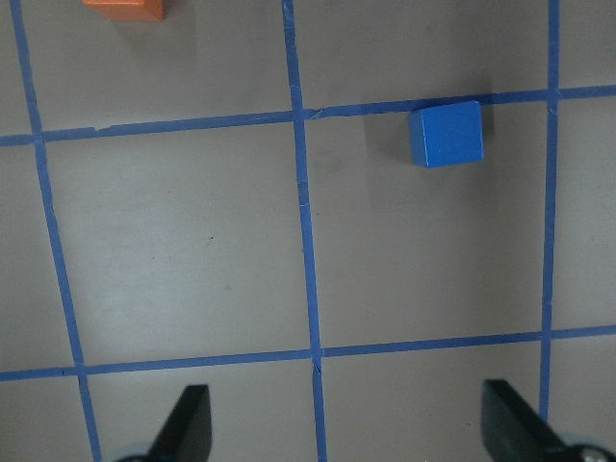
tool-frame up/down offset to the blue block at 446,132 (centimetres) ... up by 11.6
L/R of the blue block at 446,132 w.r.t. gripper ... right
depth reading for the blue block at 446,132 (centimetres) ... 37.4
